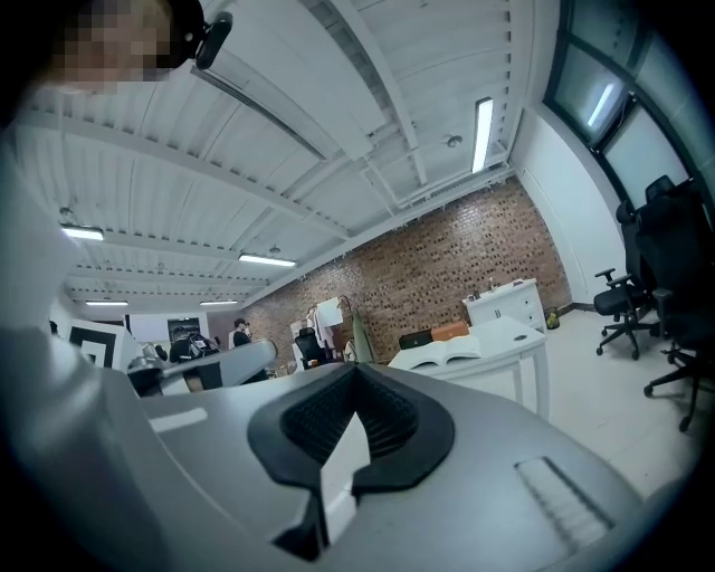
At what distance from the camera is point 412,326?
2786mm

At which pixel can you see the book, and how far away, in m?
(453, 353), 0.640 m

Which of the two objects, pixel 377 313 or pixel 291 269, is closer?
pixel 377 313

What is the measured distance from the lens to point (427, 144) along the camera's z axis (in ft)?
5.632

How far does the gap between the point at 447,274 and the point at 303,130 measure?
8.727 ft

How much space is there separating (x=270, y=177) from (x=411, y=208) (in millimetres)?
2293

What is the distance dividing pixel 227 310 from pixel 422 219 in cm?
711.8

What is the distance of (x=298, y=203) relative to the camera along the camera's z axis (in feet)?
7.538

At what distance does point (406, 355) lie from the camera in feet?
3.268

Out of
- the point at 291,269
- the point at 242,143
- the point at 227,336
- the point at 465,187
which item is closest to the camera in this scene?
the point at 242,143

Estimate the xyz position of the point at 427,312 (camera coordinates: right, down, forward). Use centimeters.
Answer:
(116.4, 52.7, 268.0)

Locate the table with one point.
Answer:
(516, 335)

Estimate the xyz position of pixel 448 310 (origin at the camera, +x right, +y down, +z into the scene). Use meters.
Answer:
(1.467, 0.473, 2.515)

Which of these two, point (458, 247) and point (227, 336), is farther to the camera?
point (227, 336)

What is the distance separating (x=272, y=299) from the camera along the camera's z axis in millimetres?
4706

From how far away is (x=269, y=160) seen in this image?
1474mm

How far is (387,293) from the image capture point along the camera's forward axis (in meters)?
3.043

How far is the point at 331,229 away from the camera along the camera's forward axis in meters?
2.962

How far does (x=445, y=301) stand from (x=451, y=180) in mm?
1929
